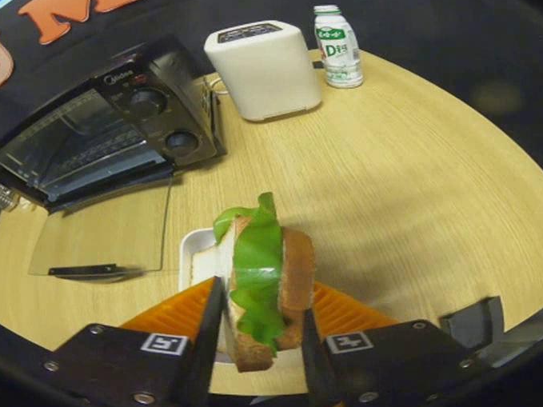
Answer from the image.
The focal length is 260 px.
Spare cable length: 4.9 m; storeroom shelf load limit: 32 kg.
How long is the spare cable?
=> 4.9 m
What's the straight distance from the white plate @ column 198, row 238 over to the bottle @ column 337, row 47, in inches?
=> It comes to 14.6 inches.
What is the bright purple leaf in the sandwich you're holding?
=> The leaf is green rather than purple, and it looks like lettuce.
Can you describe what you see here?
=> My gripper is holding bread with a green leaf over a table, with a black toaster oven, a white appliance and a white and green bottle further back.
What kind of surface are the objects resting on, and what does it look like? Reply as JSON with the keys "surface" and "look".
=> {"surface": "table", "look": "light wood grain"}
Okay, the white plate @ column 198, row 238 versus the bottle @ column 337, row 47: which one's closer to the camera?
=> Pretty sure it's the white plate.
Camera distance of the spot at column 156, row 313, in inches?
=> Depth: 3.8 inches.
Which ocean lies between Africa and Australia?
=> The Indian Ocean
